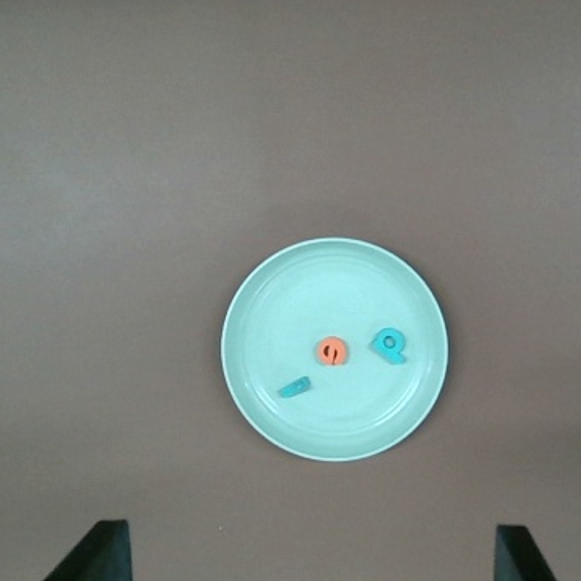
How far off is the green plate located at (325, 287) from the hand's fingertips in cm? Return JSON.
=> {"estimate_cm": 40.2}
